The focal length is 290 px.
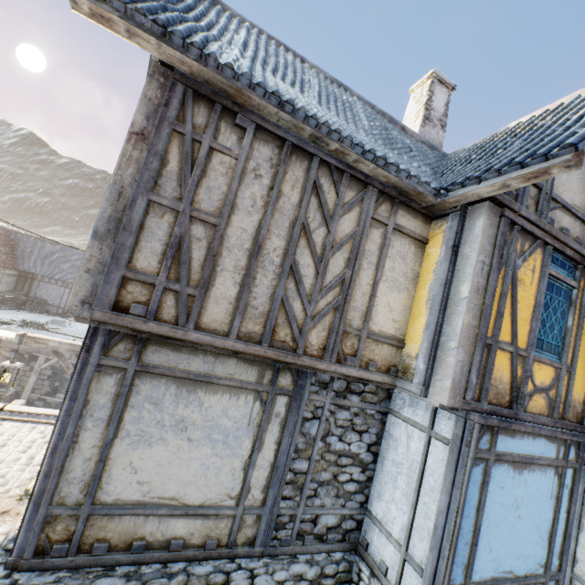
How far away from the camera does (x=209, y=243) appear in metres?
3.59

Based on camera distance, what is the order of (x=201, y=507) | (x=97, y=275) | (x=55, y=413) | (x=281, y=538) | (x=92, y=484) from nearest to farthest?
(x=97, y=275), (x=92, y=484), (x=201, y=507), (x=281, y=538), (x=55, y=413)

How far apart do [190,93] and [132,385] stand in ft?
12.1

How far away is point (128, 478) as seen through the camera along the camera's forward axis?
3.78 metres

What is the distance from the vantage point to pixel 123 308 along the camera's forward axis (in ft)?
10.6

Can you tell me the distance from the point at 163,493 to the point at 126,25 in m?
5.47

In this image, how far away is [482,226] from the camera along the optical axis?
13.9ft

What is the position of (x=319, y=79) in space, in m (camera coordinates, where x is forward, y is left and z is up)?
(6.12, -0.56, 4.45)

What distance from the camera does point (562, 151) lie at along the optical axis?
10.1 ft

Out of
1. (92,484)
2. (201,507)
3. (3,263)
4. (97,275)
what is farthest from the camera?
(3,263)

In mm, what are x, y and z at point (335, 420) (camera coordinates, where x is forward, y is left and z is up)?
(4992, -725, -2176)

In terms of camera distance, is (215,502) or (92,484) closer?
(92,484)

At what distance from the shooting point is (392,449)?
513 centimetres

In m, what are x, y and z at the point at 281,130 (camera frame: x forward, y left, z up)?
(3.89, 0.15, 2.16)

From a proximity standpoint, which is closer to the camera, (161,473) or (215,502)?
(161,473)

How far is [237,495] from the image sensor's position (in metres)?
4.34

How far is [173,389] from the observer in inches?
157

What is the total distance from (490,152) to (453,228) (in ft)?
6.61

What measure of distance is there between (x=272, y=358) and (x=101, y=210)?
2.62 m

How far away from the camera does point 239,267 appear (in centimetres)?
374

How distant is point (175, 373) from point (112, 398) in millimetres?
775

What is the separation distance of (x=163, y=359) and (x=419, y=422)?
4.12 metres

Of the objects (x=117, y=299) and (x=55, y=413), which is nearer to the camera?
(x=117, y=299)
